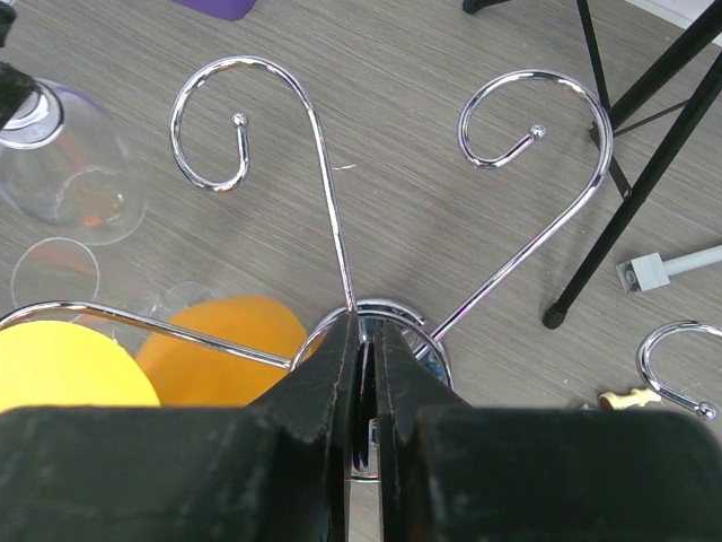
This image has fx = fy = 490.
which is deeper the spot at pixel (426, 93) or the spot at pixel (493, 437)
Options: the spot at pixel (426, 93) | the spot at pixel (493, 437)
the spot at pixel (426, 93)
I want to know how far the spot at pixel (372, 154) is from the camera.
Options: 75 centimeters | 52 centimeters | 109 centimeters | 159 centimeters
52 centimeters
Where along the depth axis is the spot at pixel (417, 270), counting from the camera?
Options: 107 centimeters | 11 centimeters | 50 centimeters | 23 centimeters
50 centimeters
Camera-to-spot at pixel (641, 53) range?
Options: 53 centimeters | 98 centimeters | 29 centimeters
53 centimeters
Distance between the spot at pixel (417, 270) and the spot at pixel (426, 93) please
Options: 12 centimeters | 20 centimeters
20 centimeters
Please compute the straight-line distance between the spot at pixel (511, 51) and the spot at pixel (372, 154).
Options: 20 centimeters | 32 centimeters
20 centimeters
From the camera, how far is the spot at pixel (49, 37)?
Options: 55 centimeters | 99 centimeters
55 centimeters
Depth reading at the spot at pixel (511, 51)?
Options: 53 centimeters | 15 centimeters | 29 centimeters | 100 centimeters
53 centimeters
